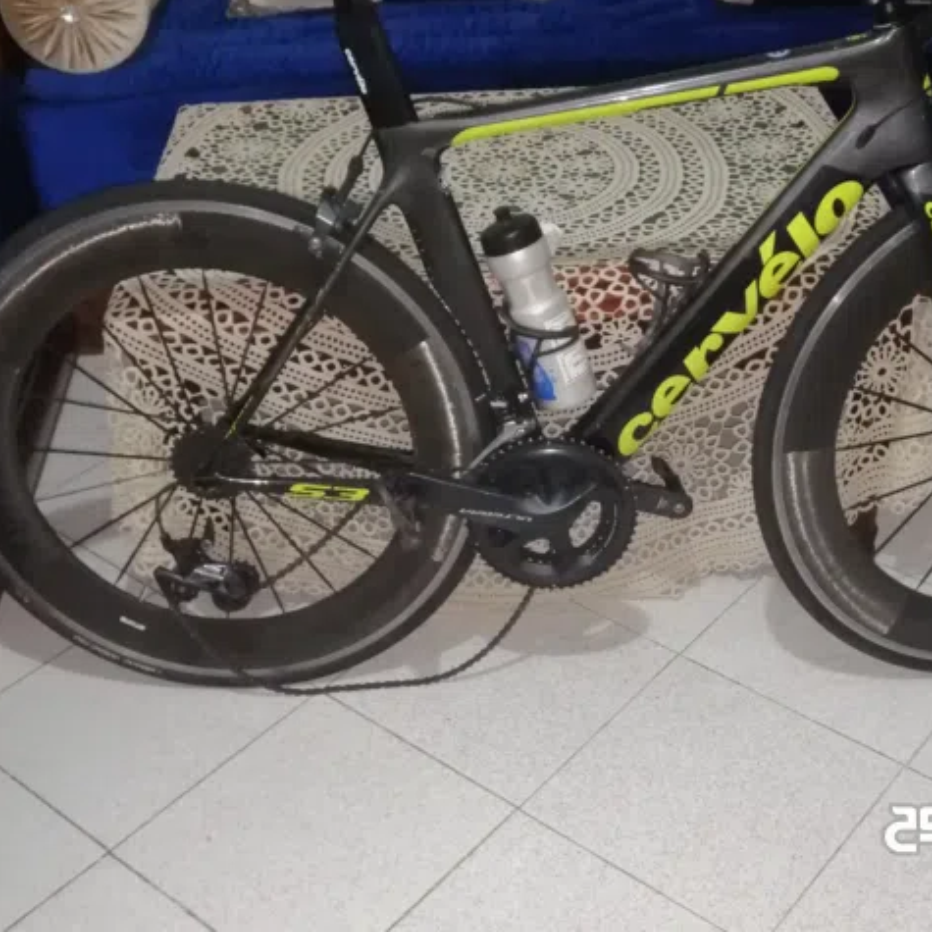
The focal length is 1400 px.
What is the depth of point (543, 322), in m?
1.601
